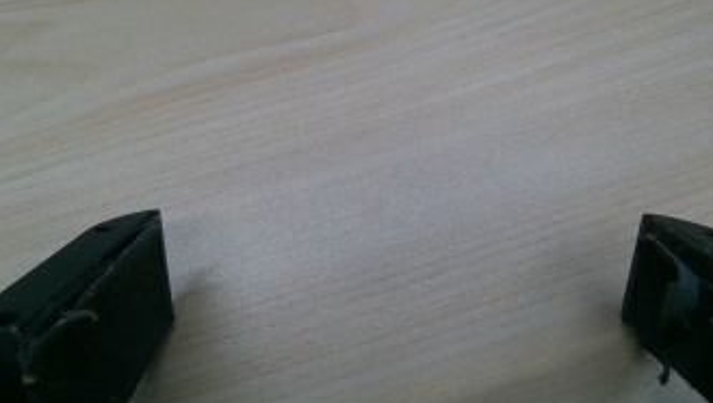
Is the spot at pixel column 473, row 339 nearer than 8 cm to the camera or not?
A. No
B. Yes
A.
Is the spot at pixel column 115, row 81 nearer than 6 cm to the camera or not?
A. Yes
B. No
B.
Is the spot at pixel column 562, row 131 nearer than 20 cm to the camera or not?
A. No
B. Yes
B.
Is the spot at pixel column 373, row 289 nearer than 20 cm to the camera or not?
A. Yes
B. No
A.
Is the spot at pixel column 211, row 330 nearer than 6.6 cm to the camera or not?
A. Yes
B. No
B.
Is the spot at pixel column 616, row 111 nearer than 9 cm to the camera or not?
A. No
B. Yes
A.
